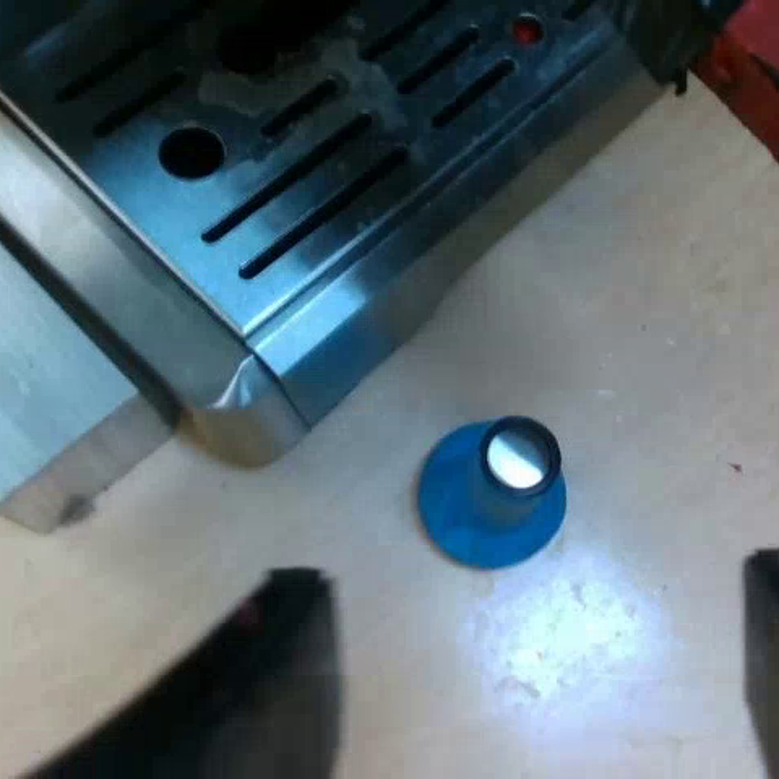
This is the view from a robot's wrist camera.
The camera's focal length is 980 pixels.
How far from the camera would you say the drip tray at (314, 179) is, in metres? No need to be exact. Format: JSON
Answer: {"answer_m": 0.30}
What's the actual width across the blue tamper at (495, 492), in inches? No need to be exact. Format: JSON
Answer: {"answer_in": 2}
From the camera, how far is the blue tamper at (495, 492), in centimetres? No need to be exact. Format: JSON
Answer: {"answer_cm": 28}
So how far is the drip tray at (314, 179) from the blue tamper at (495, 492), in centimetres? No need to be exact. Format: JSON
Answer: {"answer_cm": 11}
